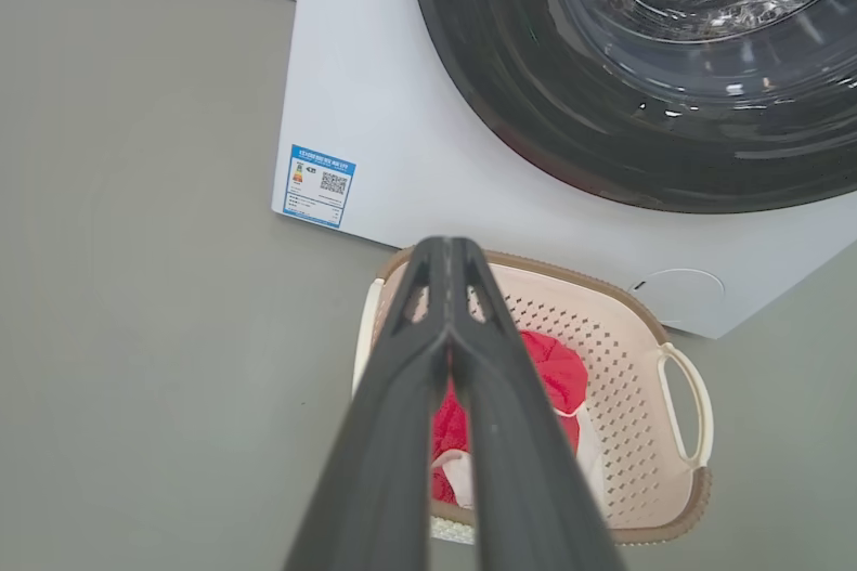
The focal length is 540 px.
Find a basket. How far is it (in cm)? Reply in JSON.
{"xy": [566, 306], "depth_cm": 57.1}
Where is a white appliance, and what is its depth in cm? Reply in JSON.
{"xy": [397, 172], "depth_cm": 57.5}
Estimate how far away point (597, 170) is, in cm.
49.1
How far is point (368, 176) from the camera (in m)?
0.583
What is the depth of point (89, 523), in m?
0.409
